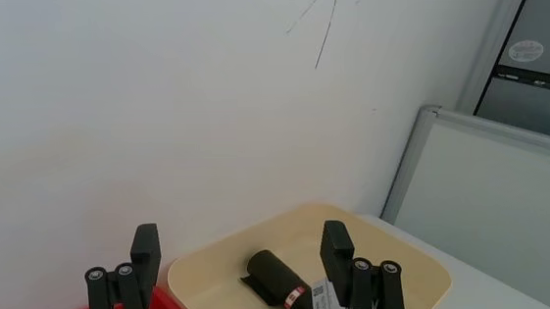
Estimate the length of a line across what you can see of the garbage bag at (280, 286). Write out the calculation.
Physical size ≈ 5.9 cm
Endpoints: (266, 303), (293, 272)
Apparent size = √((293 - 266)² + (303 - 272)²) = 41 px
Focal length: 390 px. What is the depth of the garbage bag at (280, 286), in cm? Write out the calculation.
Depth = focal length · physical size / apparent size = 390 · 5.9 / 41 = 56.1 cm
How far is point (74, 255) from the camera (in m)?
0.372
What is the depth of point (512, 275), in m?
0.801
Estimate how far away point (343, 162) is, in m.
0.696
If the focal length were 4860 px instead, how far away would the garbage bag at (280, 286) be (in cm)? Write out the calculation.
Depth = focal length · physical size / apparent size = 4860 · 5.9 / 41 = 699.4 cm
